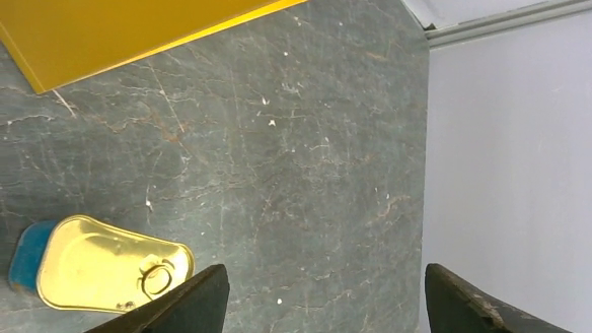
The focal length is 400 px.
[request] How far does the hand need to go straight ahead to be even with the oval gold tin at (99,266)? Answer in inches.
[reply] Around 2.1 inches to go.
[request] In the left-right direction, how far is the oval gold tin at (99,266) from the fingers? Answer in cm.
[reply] Something like 13.8 centimeters to the left.
